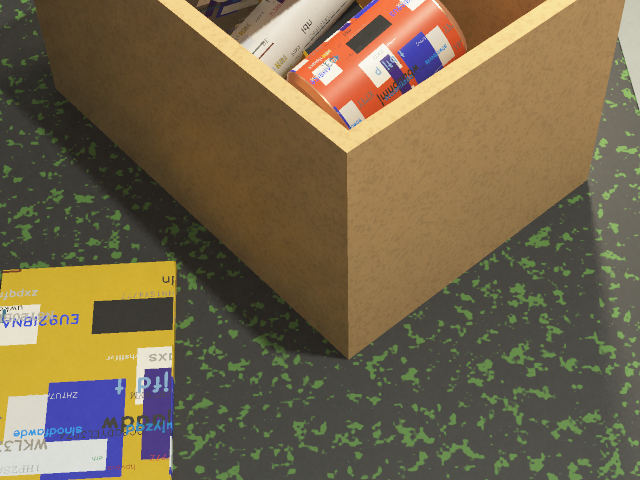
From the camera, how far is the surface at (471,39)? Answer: 1032 mm
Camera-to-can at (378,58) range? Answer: 857 mm
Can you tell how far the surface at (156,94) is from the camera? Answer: 942 mm
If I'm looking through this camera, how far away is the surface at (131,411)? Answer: 896 mm
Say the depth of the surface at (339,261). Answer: 850 mm
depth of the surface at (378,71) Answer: 857 mm
